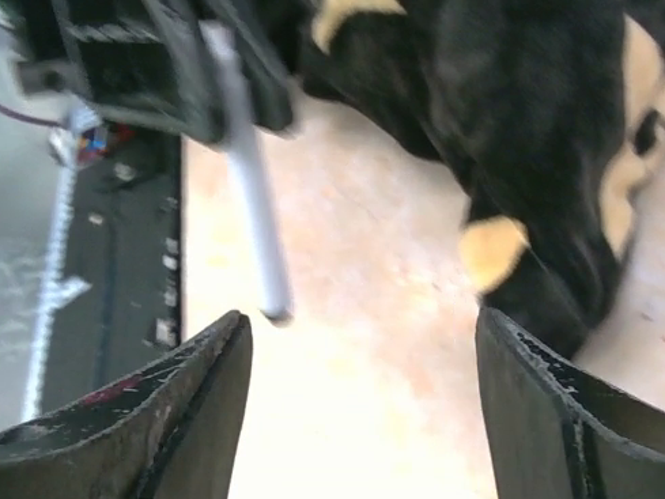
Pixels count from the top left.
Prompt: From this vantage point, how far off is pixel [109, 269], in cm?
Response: 50.9 cm.

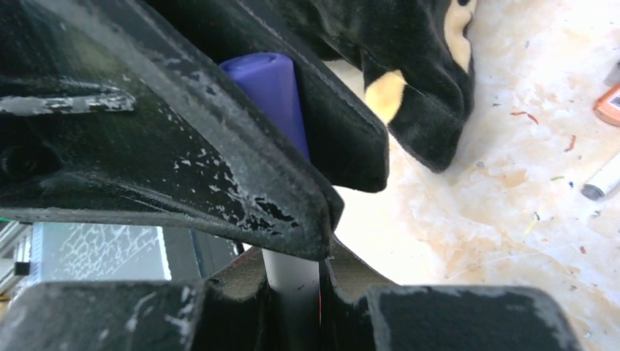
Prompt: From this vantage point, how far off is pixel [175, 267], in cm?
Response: 42.8 cm.

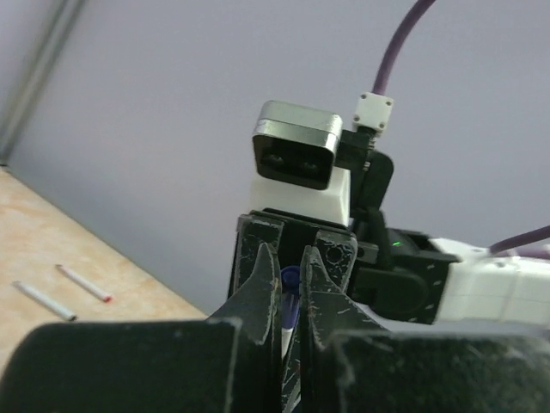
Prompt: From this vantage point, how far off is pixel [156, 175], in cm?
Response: 69.5 cm.

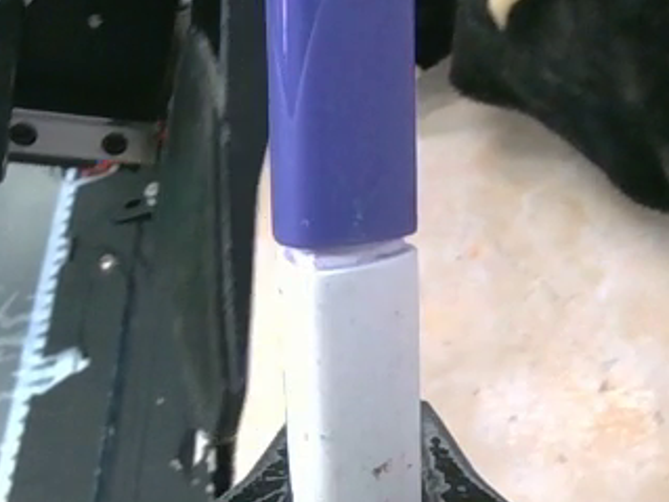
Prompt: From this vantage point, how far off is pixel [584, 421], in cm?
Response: 36.7 cm.

